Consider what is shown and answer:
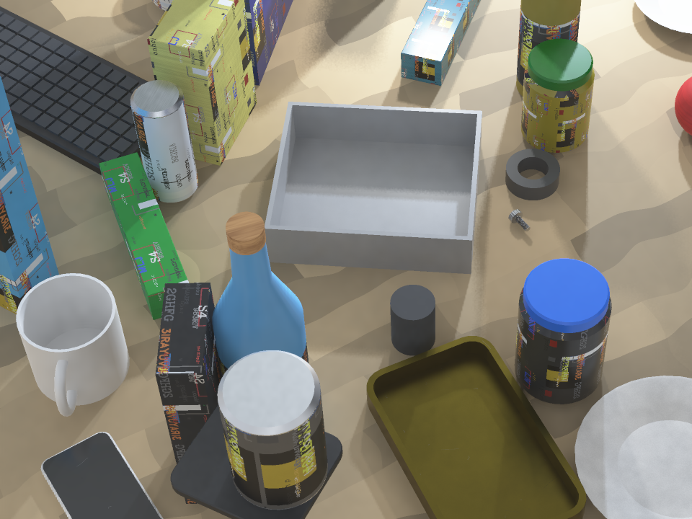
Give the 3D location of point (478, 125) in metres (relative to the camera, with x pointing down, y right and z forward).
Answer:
(-0.139, 0.137, 1.595)

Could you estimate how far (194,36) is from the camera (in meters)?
1.53

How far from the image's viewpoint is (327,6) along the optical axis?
1.80m

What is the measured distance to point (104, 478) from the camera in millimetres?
1392

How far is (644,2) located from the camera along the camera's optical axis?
1.76 metres

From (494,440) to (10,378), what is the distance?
0.47 metres

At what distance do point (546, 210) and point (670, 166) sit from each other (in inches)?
5.73

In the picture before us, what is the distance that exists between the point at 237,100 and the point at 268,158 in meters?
0.07

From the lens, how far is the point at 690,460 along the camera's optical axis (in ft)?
4.54

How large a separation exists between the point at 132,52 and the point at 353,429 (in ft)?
1.90

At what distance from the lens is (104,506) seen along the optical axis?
4.508 ft

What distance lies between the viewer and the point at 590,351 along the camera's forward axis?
137.1 centimetres

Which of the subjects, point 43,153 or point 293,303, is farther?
point 43,153

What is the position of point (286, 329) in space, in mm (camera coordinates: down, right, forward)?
(57, -48, 1255)

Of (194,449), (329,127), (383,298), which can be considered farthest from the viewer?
(329,127)

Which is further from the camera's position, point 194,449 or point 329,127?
point 329,127

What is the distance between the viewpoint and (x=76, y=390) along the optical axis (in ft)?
4.71
